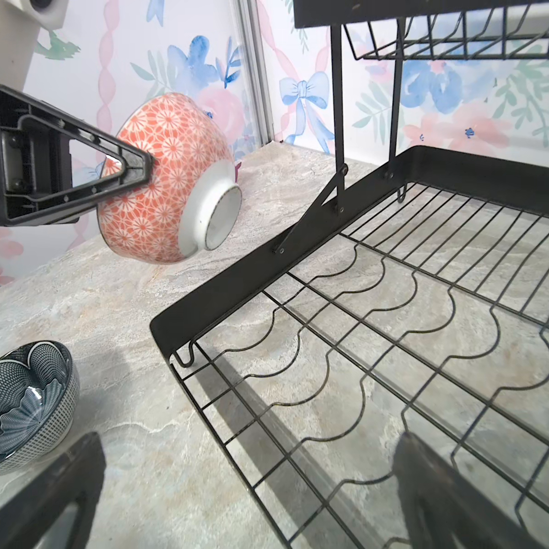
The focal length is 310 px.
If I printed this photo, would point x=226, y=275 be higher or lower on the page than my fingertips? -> higher
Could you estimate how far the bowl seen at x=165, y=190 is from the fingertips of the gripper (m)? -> 0.140
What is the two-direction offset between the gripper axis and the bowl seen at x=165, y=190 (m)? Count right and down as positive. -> (-0.053, -0.048)
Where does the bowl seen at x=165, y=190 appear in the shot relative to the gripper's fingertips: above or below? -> above
